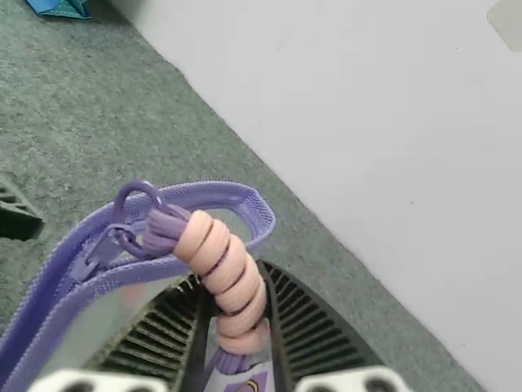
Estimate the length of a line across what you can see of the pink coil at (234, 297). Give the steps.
True size ≈ 4.4 cm
Edges: (192, 213), (260, 349)
Size in the image = √((260 - 192)² + (349 - 213)²) = 152 px
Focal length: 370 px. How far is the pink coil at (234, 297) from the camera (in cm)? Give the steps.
Distance from the camera = focal length × true size / size in the image = 370 × 4.4 / 152 = 10.7 cm
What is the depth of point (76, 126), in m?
0.43
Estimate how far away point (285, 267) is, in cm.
48.8
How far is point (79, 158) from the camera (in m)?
0.41
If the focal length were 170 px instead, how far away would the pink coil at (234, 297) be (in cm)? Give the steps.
Distance from the camera = focal length × true size / size in the image = 170 × 4.4 / 152 = 4.9 cm
